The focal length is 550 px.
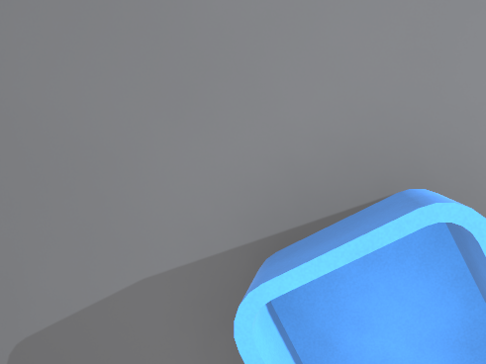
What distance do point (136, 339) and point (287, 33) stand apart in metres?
0.12

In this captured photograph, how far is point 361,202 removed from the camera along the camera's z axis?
7.09 inches

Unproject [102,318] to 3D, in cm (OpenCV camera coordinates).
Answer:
(-5.0, 4.9, 19.7)

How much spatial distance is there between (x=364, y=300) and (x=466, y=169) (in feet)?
0.18

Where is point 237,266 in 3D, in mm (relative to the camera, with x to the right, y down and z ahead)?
(-2, 29, 188)

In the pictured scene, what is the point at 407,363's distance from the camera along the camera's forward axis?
0.18 metres

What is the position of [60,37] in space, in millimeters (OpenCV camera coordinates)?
(-62, -49, 192)

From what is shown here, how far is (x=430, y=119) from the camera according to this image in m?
0.17

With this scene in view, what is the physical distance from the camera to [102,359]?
19.8cm

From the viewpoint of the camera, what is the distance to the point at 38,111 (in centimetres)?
19.5

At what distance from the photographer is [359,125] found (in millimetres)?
178

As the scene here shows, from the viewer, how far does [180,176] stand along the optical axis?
189 millimetres

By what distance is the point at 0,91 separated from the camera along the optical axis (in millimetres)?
196

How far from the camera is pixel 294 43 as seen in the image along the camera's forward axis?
180 mm
